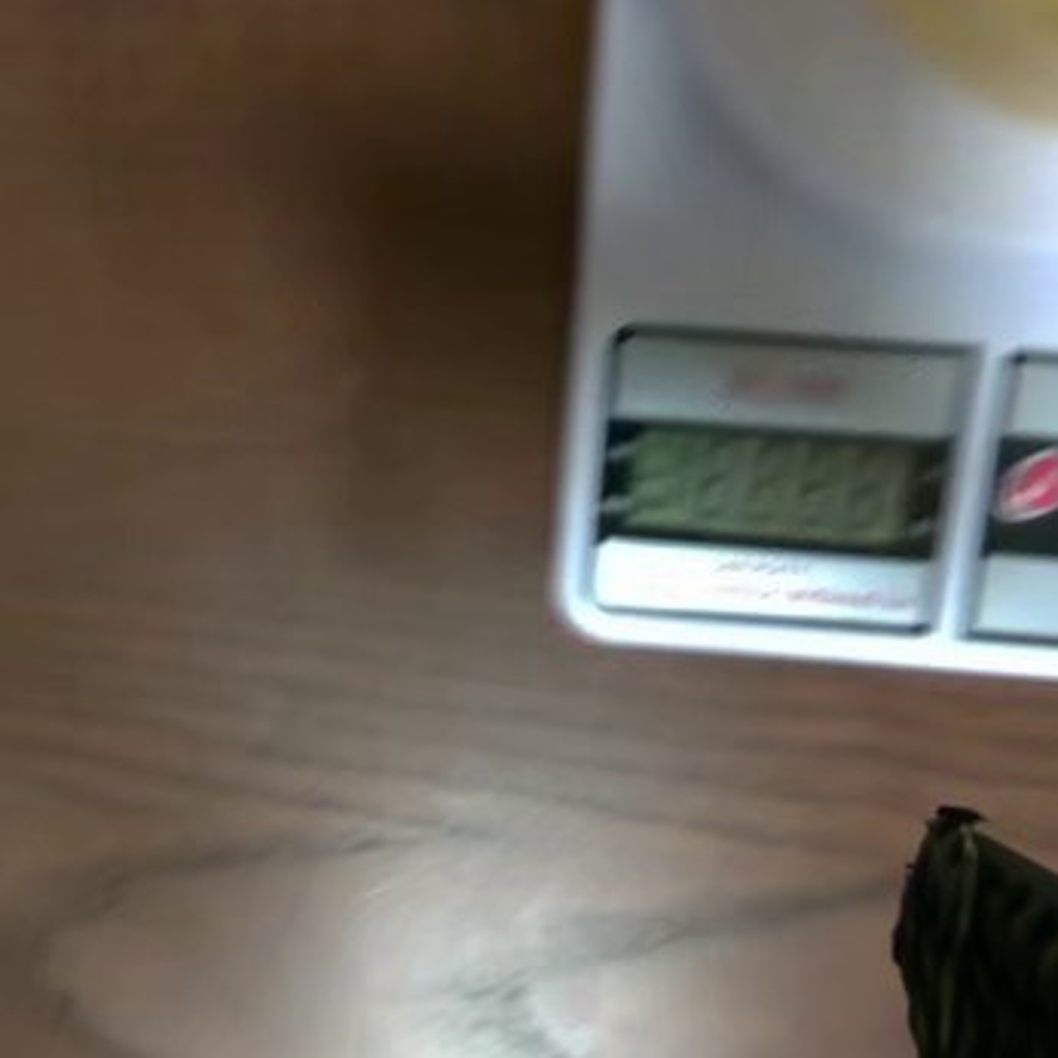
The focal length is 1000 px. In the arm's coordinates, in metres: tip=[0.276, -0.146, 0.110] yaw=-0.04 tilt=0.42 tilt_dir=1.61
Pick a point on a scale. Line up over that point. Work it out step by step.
Scale: at (986, 426)
Going straight down, the gripper lands at: (464, 678)
Offset right in the image ≈ 0.098 m
Offset up in the image ≈ 0.053 m
Image right, in the arm's axes = (cos(yaw), sin(yaw)) = (cos(-0.04), sin(-0.04)) = (0.999, -0.040)
Image up, in the arm's axes = (-sin(yaw), cos(yaw)) = (0.040, 0.999)
Move = offset right · image right + offset up · image up = 0.098 · (0.999, -0.040) + 0.053 · (0.040, 0.999) = (0.100, 0.049) m
Target = tip + move = (0.276, -0.146) + (0.100, 0.049) = (0.376, -0.097) m
Length of the move = √(0.100² + 0.049²) = 0.111 m
Lined up already (within 0.02 m)? 0.111 ≥ 0.02, so no
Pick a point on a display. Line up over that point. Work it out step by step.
Display: at (756, 487)
Going straight down, the gripper lands at: (464, 678)
Offset right in the image ≈ 0.056 m
Offset up in the image ≈ 0.041 m
Image right, in the arm's axes = (cos(yaw), sin(yaw)) = (cos(-0.04), sin(-0.04)) = (0.999, -0.040)
Image up, in the arm's axes = (-sin(yaw), cos(yaw)) = (0.040, 0.999)
Move = offset right · image right + offset up · image up = 0.056 · (0.999, -0.040) + 0.041 · (0.040, 0.999) = (0.058, 0.039) m
Target = tip + move = (0.276, -0.146) + (0.058, 0.039) = (0.334, -0.107) m
Length of the move = √(0.058² + 0.039²) = 0.070 m
Lined up already (within 0.02 m)? 0.070 ≥ 0.02, so no
